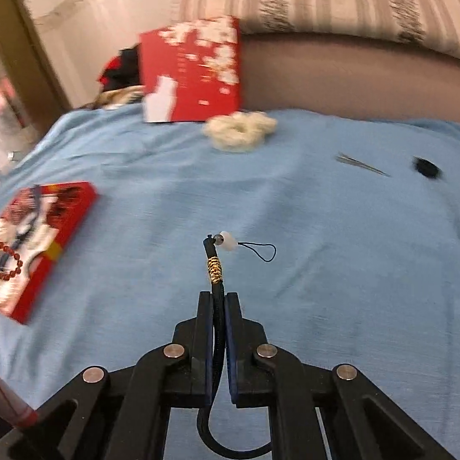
Which is the far one, the blue cloth at x=344, y=257 or the thin metal pin at x=361, y=165?
(1) the thin metal pin
(2) the blue cloth
1
Which is the far one, the red box lid at x=193, y=72 or the open red jewelry box at x=73, y=210?
(1) the open red jewelry box
(2) the red box lid
2
how long is the white scrunchie at x=239, y=131
(1) 21.0 centimetres
(2) 61.6 centimetres
(3) 35.9 centimetres
(4) 12.2 centimetres
4
